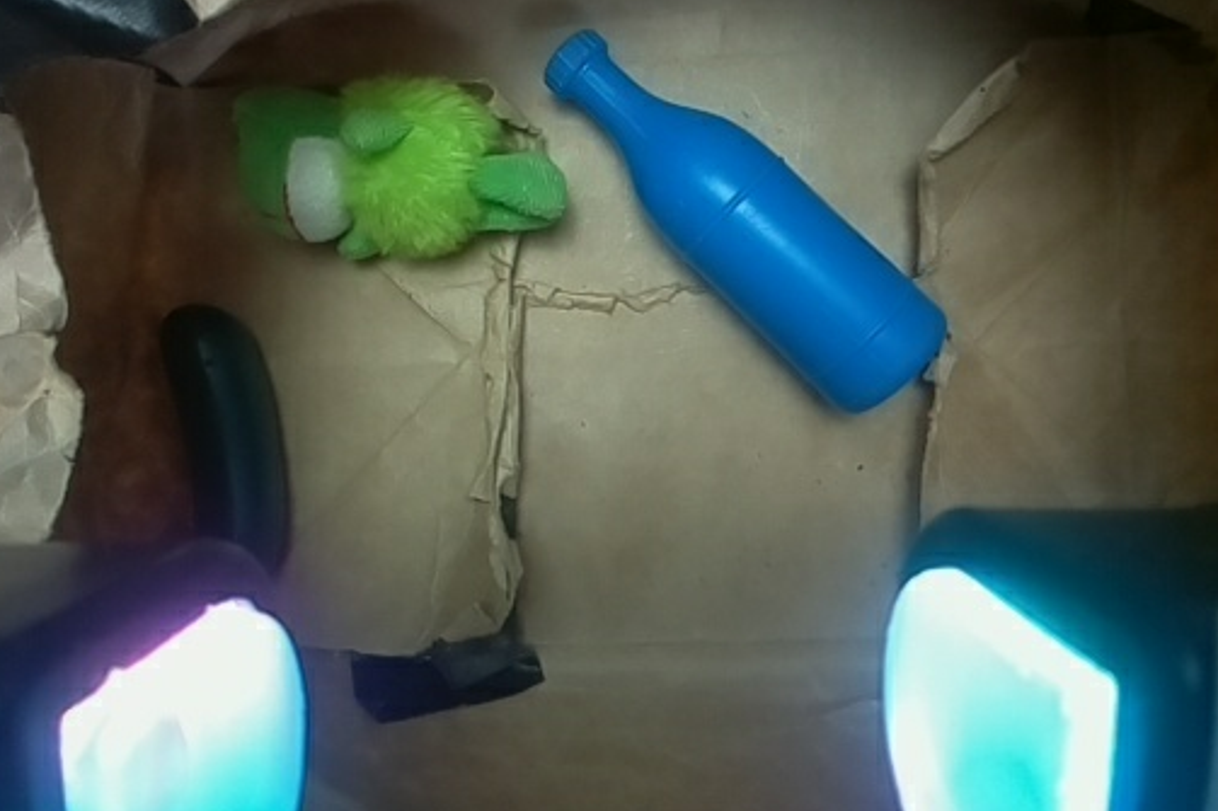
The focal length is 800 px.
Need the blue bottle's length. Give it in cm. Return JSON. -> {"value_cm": 11.4}
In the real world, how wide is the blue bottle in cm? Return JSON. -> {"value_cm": 3.1}
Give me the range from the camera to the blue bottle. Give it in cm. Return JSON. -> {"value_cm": 17.7}
